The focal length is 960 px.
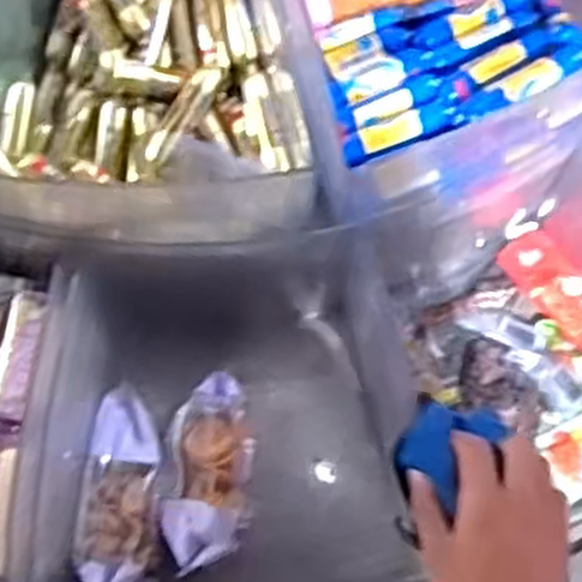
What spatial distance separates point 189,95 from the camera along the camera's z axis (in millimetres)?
724

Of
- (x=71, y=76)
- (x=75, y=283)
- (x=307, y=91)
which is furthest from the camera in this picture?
(x=71, y=76)

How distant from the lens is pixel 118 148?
73.6 cm

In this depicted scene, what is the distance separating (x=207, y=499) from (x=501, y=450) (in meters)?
0.260

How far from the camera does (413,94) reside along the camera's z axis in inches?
28.13

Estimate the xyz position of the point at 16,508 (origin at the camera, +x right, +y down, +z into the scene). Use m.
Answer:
(-0.186, 0.147, 0.654)

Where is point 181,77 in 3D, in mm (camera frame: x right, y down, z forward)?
(-83, -162, 733)

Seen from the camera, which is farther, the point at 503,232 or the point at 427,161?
the point at 503,232

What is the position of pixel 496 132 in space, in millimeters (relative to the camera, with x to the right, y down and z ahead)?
(145, -112, 676)

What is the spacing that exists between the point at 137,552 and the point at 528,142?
17.03 inches

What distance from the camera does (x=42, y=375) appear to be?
0.663m

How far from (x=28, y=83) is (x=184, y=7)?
5.33 inches

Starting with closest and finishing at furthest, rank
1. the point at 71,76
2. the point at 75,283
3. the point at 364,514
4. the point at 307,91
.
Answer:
the point at 307,91, the point at 75,283, the point at 71,76, the point at 364,514

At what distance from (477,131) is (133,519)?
1.298ft

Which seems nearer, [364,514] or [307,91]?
[307,91]

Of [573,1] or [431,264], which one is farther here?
[431,264]

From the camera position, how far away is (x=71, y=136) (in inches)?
28.91

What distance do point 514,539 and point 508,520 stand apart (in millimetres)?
12

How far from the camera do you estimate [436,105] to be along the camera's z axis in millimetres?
716

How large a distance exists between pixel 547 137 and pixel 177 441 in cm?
37.5

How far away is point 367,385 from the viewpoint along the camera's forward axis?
0.862m

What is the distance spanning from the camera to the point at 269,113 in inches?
28.18

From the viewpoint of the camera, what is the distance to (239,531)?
83.0 centimetres
